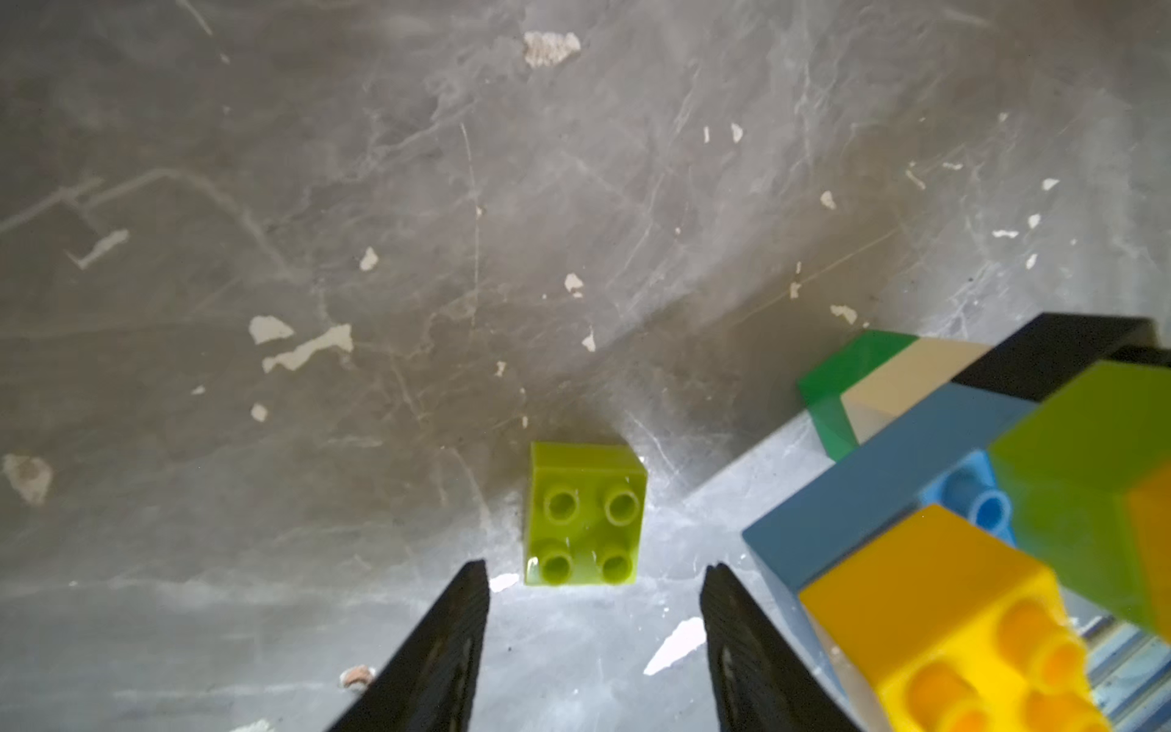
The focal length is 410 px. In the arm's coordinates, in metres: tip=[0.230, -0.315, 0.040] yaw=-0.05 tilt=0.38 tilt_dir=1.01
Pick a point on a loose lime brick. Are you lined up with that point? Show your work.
Loose lime brick: at (587, 513)
Going straight down, the gripper lands at: (578, 552)
Gap right in the image ≈ 0.002 m
Gap up in the image ≈ 0.010 m
Image right, in the arm's axes = (cos(yaw), sin(yaw)) = (cos(-0.05), sin(-0.05)) = (0.999, -0.050)
Image up, in the arm's axes = (-sin(yaw), cos(yaw)) = (0.050, 0.999)
Move = gap right × image right + gap up × image up = 0.002 × (0.999, -0.050) + 0.010 × (0.050, 0.999) = (0.002, 0.010) m
Goal = tip + move = (0.230, -0.315) + (0.002, 0.010) = (0.232, -0.305) m
Distance to move = √(0.002² + 0.010²) = 0.010 m
Lined up (within 0.02 m)? 0.010 < 0.02, so yes
